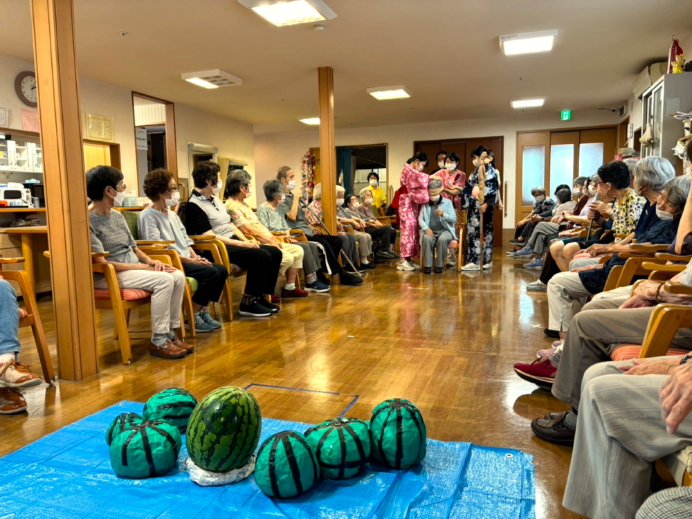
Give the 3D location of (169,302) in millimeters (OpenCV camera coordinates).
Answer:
(-1034, 250, 3027)

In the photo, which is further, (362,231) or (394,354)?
(362,231)

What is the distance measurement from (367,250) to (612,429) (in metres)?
6.20

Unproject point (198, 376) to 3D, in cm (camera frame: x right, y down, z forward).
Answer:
(-76, 60, 264)

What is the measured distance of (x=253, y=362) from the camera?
2.86 metres

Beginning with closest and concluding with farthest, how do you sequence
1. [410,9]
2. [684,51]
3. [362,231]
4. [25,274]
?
[25,274] < [410,9] < [684,51] < [362,231]

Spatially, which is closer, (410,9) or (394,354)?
(394,354)

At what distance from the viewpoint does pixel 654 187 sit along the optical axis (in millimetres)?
2811

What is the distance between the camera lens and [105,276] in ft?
9.53

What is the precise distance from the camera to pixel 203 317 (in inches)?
145

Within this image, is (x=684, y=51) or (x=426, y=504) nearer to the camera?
(x=426, y=504)

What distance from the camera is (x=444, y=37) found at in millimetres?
5441

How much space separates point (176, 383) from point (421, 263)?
4589mm

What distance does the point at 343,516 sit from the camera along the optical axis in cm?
137

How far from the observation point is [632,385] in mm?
1164

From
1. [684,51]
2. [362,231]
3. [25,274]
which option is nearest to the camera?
[25,274]

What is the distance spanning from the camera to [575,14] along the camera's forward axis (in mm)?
4891

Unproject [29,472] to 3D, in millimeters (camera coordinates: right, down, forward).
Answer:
(-994, 668, 1618)

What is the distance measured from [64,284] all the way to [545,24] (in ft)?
16.2

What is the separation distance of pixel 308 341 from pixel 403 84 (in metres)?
5.32

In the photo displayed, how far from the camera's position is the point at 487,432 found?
1924 millimetres

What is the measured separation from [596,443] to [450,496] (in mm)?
467

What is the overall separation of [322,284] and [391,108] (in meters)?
5.19
